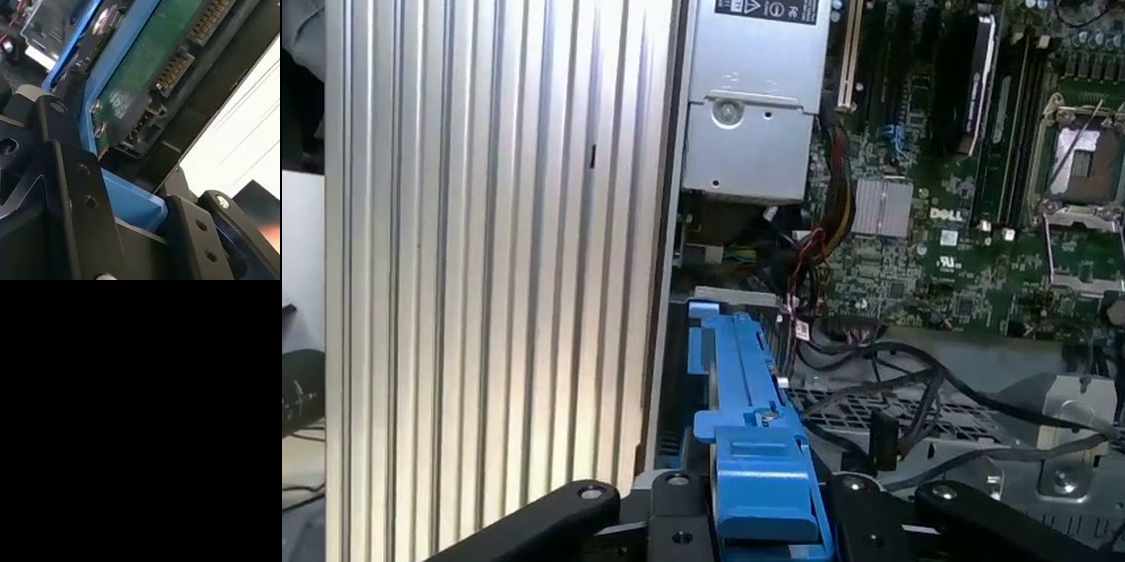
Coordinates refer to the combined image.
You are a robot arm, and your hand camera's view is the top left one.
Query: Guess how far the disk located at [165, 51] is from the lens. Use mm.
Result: I'd estimate 114 millimetres.
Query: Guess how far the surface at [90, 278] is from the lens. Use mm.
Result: I'd estimate 67 millimetres.
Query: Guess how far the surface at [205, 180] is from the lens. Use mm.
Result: I'd estimate 596 millimetres.
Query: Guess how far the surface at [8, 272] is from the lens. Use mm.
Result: I'd estimate 67 millimetres.
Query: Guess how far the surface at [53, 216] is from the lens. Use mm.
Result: I'd estimate 79 millimetres.
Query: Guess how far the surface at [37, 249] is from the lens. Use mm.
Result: I'd estimate 75 millimetres.
